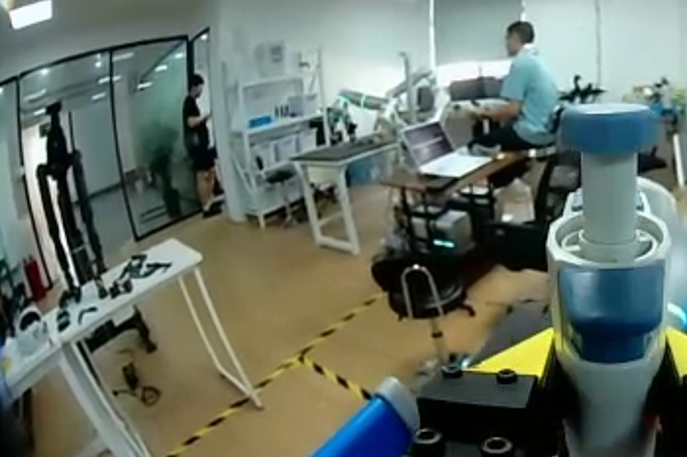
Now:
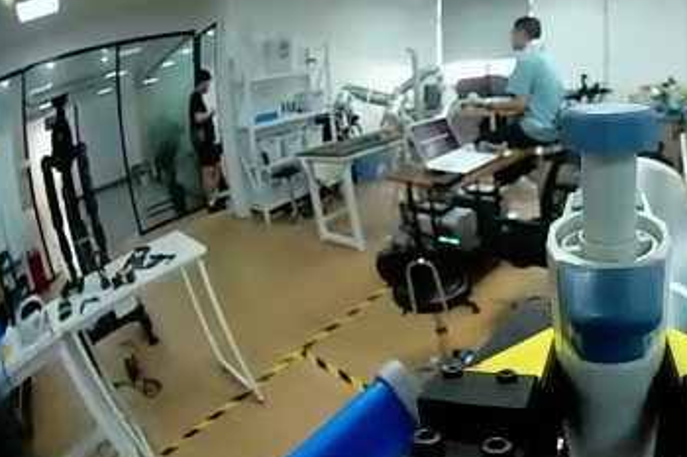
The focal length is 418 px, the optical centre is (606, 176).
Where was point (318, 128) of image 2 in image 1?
[312, 132]
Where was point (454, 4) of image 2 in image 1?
[446, 6]
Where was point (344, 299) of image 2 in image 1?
[340, 303]
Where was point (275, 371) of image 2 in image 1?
[273, 377]
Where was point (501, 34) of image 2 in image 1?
[494, 36]
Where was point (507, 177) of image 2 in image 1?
[501, 180]
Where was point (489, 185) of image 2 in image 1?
[483, 188]
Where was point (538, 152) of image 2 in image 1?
[532, 154]
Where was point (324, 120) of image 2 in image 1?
[318, 124]
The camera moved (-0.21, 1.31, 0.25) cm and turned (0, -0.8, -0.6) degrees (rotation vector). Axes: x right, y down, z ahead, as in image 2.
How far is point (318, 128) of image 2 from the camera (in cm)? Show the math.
Match in image 1: (312, 132)
Lens distortion: too large to triangulate
Depth by eye ≈ 399.4 cm
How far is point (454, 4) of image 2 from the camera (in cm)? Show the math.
Match in image 1: (446, 6)
Lens distortion: too large to triangulate
Depth by eye ≈ 565.1 cm
